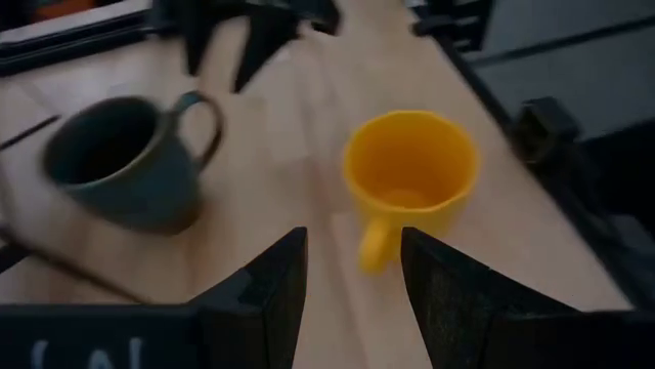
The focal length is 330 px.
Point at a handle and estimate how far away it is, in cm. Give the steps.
Position in the image: (374, 252)
Edge pixels: (372, 272), (376, 219)
Apparent size = √((376 − 372)² + (272 − 219)²) = 53 px
Real size ≈ 3.4 cm
Distance from the camera = focal length × real size / apparent size = 330 × 3.4 / 53 = 21.2 cm
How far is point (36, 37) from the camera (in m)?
0.598
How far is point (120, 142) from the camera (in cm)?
30.0
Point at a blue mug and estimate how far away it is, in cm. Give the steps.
Position in the image: (100, 148)
Edge pixels: (110, 220), (145, 99)
Apparent size = √((145 − 110)² + (220 − 99)²) = 126 px
Real size ≈ 10.6 cm
Distance from the camera = focal length × real size / apparent size = 330 × 10.6 / 126 = 27.8 cm
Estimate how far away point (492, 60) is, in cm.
170.5
